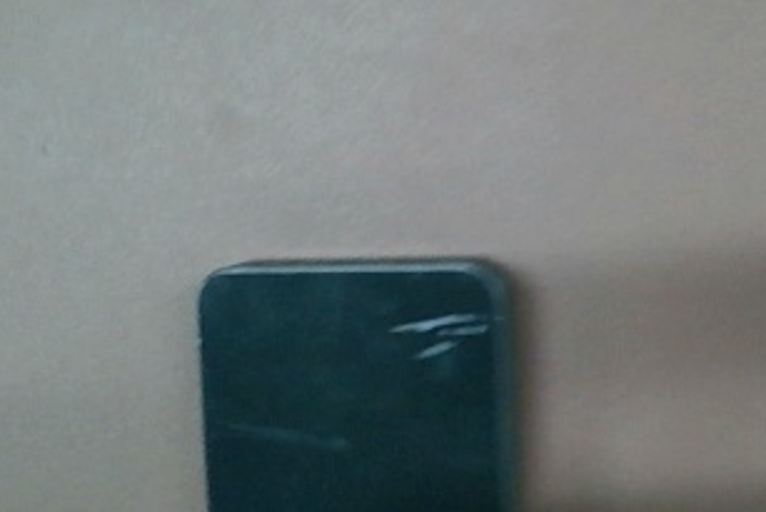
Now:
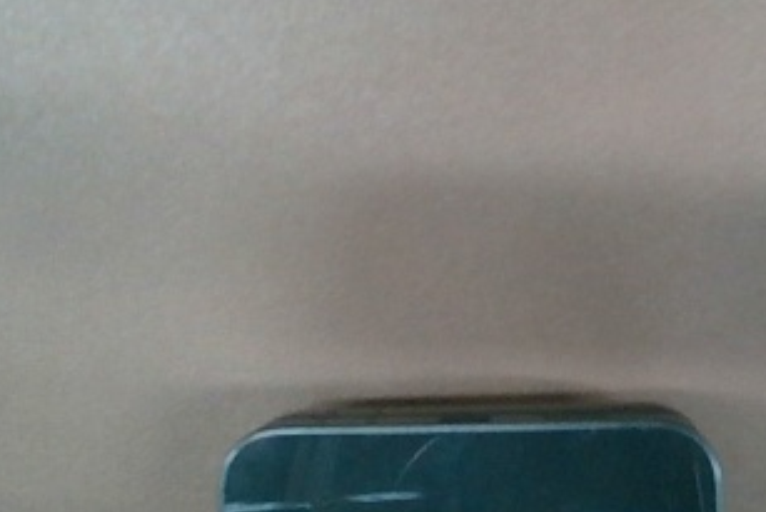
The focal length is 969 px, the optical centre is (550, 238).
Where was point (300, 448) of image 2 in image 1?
moved
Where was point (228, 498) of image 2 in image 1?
moved
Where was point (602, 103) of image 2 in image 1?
out of view
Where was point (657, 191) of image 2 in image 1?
out of view
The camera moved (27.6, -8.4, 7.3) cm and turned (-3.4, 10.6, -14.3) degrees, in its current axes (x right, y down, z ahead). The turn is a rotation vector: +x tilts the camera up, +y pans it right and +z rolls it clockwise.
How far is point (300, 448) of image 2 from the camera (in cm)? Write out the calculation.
Same point in image 1: it moved, so can't triangulate
Depth ≈ 14.2 cm
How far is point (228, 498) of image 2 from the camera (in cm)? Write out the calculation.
Same point in image 1: it moved, so can't triangulate
Depth ≈ 14.2 cm
